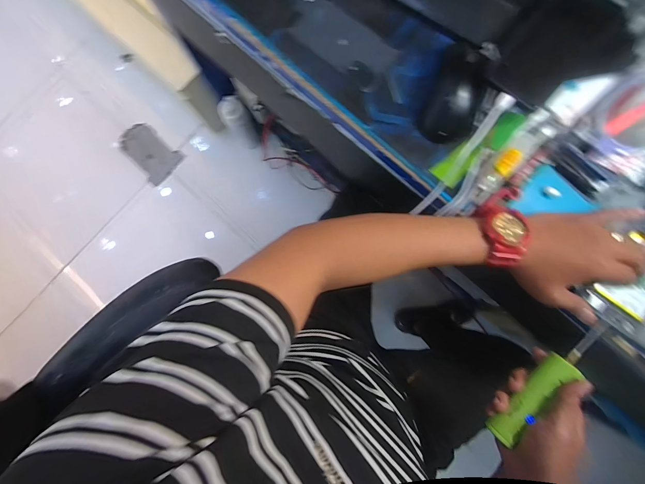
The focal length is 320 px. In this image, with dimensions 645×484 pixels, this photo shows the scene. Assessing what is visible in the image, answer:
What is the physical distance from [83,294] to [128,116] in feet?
3.241

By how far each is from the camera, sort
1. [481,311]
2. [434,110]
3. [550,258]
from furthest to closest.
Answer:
[481,311] → [434,110] → [550,258]

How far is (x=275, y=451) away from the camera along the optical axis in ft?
0.661

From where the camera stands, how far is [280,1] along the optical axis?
1.440ft

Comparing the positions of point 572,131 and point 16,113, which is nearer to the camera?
point 572,131

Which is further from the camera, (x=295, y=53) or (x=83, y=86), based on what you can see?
(x=83, y=86)

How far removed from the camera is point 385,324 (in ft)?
4.349

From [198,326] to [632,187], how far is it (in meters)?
0.508

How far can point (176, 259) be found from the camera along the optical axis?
4.297 ft

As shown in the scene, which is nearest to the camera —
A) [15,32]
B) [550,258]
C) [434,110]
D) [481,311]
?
[550,258]

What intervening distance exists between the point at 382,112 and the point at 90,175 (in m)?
2.002

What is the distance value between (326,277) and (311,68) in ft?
0.965

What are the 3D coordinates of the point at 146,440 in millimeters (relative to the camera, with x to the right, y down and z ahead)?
(-84, 95, 151)

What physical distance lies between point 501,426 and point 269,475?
1.027ft

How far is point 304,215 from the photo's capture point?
46.75 inches

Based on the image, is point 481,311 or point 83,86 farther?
point 83,86

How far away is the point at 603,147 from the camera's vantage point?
37.0cm

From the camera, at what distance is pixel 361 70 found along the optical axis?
421 mm

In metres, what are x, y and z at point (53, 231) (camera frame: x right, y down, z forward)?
(-1.459, -0.055, 1.714)

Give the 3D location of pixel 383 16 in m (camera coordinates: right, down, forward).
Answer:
(0.083, -0.310, 0.435)

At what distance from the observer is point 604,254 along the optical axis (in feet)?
1.139

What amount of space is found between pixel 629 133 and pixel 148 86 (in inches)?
77.33

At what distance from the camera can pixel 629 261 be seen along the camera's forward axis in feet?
1.184
